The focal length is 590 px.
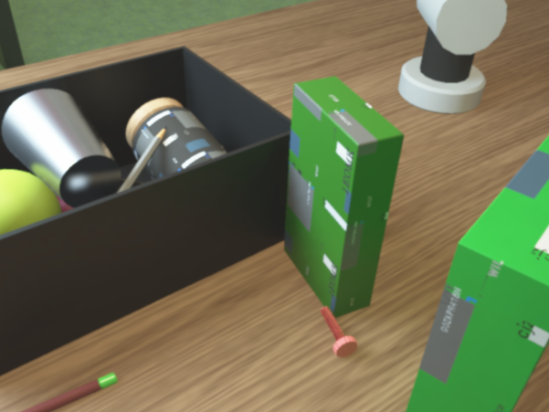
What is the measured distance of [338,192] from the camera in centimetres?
43.1

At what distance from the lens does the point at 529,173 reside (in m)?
0.341

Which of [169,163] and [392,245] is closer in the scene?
[169,163]

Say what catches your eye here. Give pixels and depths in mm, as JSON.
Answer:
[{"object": "box", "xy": [528, 268], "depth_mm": 277}, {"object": "bolt", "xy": [342, 343], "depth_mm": 455}, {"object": "cup", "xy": [60, 146], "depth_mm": 474}]

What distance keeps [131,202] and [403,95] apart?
0.491 m

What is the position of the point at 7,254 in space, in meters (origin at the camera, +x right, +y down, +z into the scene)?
(-0.175, 0.032, 0.394)

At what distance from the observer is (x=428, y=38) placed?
2.532 ft

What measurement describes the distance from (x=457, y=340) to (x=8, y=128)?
39.9 centimetres

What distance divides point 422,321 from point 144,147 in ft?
0.955

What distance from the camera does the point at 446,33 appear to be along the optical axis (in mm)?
723

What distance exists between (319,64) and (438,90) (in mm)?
202

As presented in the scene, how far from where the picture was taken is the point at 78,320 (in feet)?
1.517

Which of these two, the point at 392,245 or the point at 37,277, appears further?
the point at 392,245

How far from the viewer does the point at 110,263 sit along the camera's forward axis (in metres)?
0.452

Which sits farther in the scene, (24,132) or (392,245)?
(392,245)

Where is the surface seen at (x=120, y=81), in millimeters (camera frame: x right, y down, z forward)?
(-154, -124, 603)

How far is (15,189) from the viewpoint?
0.471 metres

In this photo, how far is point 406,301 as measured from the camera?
0.516 meters
